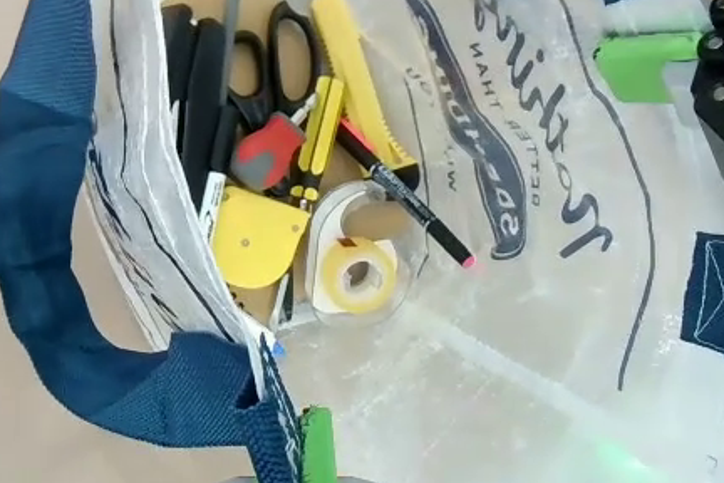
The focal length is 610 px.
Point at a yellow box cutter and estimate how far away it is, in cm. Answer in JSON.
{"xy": [315, 151], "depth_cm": 36.6}
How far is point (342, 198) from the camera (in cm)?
38.3
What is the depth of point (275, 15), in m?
0.359
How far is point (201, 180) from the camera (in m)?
0.360
